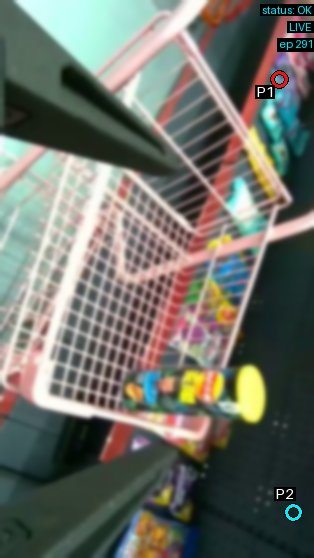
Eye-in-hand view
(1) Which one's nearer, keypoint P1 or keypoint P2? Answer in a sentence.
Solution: Keypoint P2 is the nearer one.
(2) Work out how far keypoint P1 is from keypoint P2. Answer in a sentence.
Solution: I'd say 134.4 cm.
